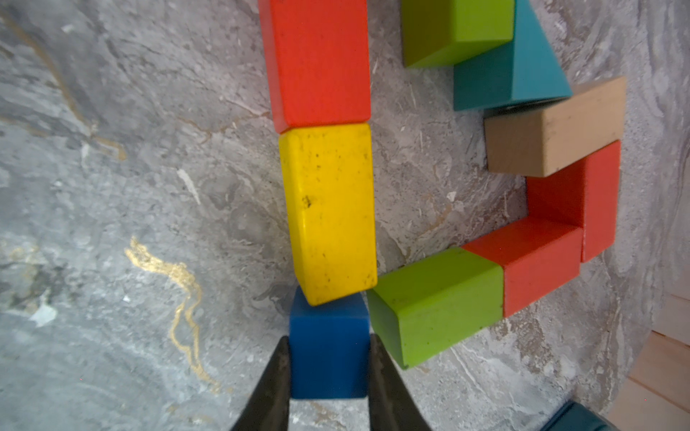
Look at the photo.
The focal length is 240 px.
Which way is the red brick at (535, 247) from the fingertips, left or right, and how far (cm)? 10.8 cm to the right
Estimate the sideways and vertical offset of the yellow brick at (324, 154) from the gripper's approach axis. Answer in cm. 0.3 cm to the left, 6.8 cm up
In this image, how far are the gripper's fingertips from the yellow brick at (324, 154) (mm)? roughly 70 mm
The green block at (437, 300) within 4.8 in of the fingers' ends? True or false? true
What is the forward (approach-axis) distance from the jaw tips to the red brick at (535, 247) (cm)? roughly 4.5 cm
